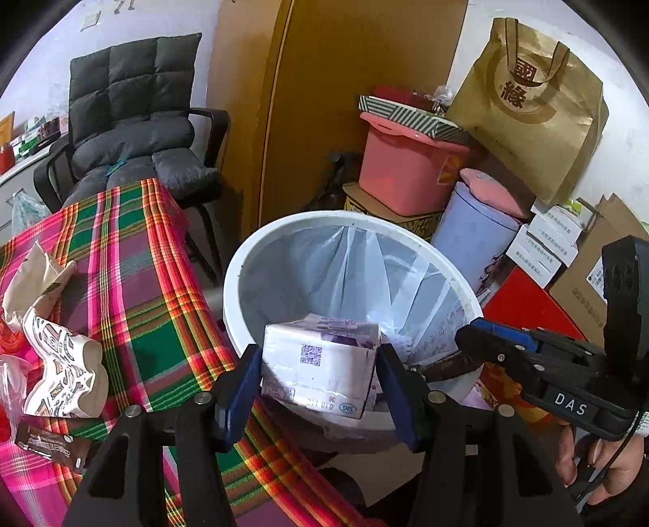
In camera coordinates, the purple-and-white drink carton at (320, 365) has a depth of 9.7 cm.
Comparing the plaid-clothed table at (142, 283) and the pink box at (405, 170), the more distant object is the pink box.
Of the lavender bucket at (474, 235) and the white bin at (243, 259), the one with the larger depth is the lavender bucket.
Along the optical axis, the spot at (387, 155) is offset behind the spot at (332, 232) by 19.6 cm.
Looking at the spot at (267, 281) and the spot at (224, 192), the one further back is the spot at (224, 192).
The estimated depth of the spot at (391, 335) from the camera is 31.4 cm.
